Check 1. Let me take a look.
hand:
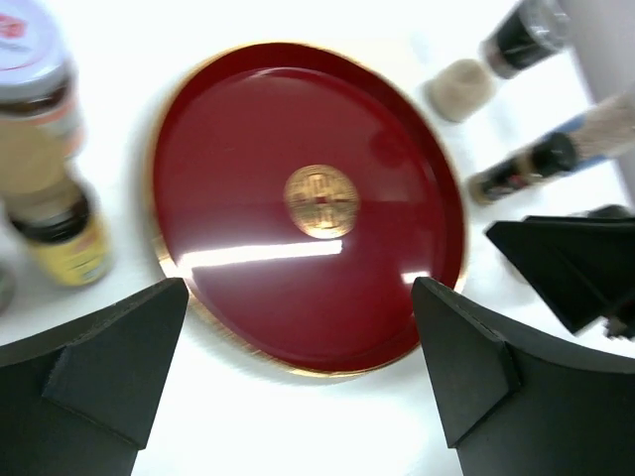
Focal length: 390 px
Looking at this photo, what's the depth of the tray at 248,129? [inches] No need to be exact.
About 13 in from the camera.
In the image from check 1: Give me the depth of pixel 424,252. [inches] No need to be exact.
The depth is 15 in.
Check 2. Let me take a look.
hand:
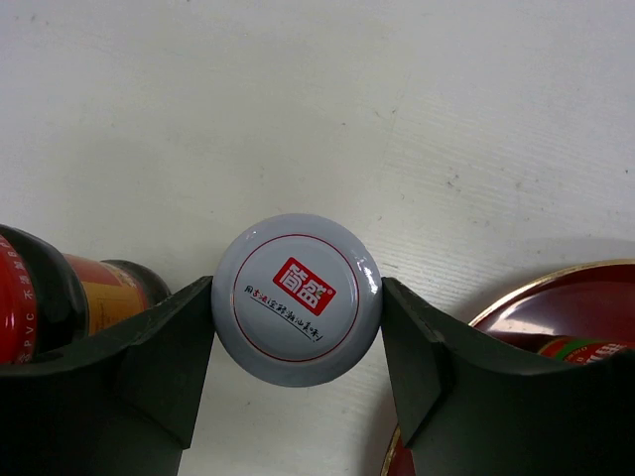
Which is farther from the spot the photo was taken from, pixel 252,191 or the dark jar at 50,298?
Pixel 252,191.
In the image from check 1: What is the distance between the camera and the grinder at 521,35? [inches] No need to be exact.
Roughly 14 in.
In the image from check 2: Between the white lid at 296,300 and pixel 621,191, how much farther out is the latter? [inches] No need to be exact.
By about 5 in.
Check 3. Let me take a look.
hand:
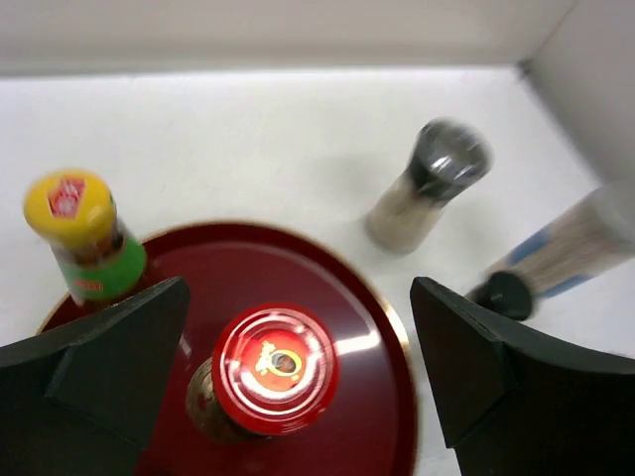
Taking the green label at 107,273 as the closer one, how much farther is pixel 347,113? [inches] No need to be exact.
About 12 in further away.
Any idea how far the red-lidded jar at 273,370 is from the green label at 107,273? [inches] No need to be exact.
About 4 in apart.
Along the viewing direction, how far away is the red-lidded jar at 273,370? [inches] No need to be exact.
8 in, roughly.
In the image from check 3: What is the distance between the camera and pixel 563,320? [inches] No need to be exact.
Roughly 16 in from the viewpoint.
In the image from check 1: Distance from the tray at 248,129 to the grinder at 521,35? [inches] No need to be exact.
About 10 in apart.
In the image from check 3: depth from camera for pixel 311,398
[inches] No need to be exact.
I'd estimate 8 in.
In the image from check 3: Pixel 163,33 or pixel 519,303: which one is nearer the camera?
Pixel 519,303 is closest.
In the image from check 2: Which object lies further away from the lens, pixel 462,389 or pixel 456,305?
Pixel 456,305 is farther.
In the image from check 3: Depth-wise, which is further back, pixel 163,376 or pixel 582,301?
Pixel 582,301 is further away.
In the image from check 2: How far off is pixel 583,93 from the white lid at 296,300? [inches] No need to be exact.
I'd say 10 in.
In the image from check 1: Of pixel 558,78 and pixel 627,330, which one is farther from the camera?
Pixel 558,78, it's more distant.
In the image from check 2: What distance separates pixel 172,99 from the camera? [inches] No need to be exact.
Its depth is about 10 in.
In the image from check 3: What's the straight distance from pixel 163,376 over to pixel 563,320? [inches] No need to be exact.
It's about 17 in.
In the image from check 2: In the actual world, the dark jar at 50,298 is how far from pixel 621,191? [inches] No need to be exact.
Close to 12 in.
